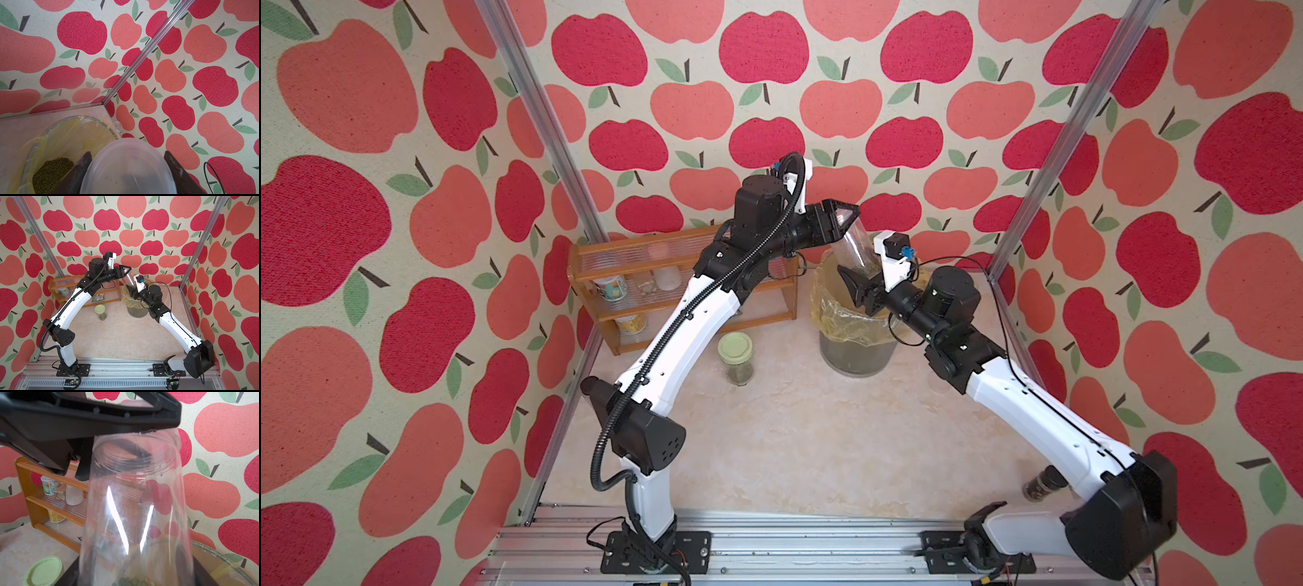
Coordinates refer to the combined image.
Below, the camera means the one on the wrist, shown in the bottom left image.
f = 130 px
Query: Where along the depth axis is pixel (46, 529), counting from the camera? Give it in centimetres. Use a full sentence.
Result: Pixel (46, 529) lies at roughly 59.1 centimetres from the camera.
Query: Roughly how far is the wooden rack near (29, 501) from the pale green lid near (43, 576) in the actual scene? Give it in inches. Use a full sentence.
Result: The straight-line distance between the wooden rack near (29, 501) and the pale green lid near (43, 576) is 13.0 inches.
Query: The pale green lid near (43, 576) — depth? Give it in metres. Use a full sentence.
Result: The depth of the pale green lid near (43, 576) is 0.327 metres.
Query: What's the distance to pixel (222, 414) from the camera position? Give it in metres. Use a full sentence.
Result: Along the camera's viewing axis, pixel (222, 414) is 0.348 metres out.
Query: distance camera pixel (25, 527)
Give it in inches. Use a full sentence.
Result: Seen from the camera, pixel (25, 527) lies at a depth of 24.0 inches.
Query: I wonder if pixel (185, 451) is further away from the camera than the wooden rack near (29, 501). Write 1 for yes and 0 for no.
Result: 0
